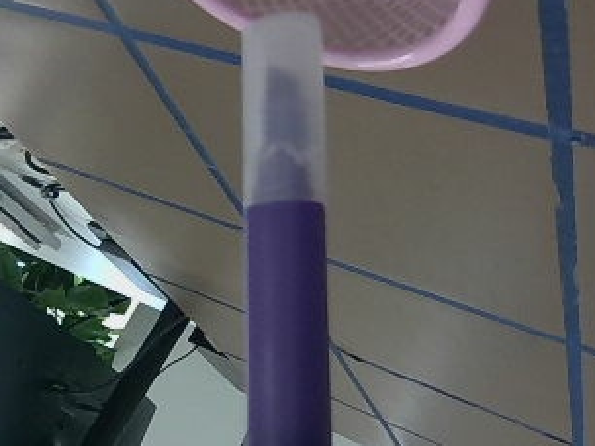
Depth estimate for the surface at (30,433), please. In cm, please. roughly 114.9 cm
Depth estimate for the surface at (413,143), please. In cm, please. roughly 45.3 cm
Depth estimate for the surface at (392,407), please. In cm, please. roughly 100.5 cm
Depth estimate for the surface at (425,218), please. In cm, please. roughly 52.3 cm
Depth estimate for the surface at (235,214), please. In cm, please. roughly 67.6 cm
